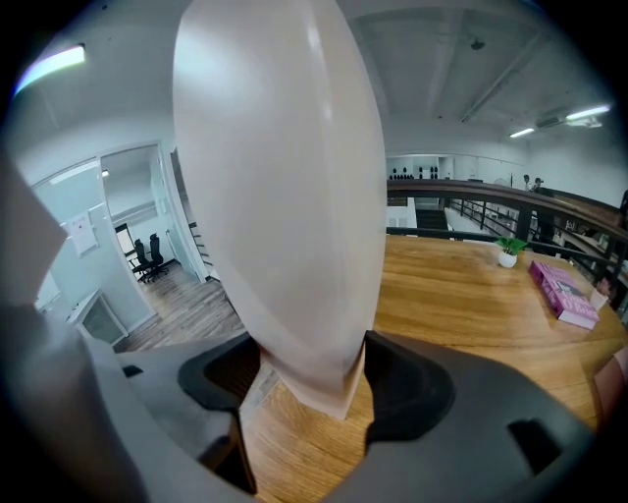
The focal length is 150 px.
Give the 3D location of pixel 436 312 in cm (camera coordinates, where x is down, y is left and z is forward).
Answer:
(9.9, -22.5, 21.5)

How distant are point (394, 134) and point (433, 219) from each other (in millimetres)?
3325

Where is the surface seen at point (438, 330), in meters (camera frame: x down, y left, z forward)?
(0.117, -0.204, 0.184)

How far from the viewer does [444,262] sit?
1.116 feet

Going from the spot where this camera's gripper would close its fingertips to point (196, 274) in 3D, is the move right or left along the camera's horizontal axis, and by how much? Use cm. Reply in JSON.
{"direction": "left", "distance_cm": 190.3}

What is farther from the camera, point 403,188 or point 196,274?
point 196,274

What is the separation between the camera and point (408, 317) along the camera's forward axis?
8.81 inches

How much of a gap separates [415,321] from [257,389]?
106.5cm

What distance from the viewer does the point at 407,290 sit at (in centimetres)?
28.4

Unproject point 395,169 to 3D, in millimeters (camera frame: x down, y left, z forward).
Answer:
(-4079, -3841, 5709)

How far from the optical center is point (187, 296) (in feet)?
6.058

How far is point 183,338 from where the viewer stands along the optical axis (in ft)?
3.691

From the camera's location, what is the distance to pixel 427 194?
0.508 m

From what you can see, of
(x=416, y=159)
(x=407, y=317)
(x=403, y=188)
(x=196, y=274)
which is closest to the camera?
(x=407, y=317)

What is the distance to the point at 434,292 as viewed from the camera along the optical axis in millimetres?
259

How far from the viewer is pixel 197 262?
1.996 metres

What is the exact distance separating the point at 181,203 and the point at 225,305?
5.283ft

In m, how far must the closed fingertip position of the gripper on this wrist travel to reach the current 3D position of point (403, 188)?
0.692

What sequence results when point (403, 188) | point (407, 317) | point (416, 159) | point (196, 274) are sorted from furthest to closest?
1. point (416, 159)
2. point (196, 274)
3. point (403, 188)
4. point (407, 317)

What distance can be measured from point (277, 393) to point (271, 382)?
94.4 centimetres

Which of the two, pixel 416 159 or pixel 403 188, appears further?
pixel 416 159

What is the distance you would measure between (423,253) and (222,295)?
2128 mm

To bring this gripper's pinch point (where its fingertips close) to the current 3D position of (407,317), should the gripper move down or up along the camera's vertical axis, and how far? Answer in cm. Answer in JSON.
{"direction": "down", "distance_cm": 5.1}

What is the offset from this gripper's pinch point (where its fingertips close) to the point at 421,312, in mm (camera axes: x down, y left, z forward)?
(46, -205, 118)

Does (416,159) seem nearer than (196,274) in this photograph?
No

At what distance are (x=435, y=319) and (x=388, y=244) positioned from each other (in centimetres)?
35.1

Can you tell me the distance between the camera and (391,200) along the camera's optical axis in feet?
18.167
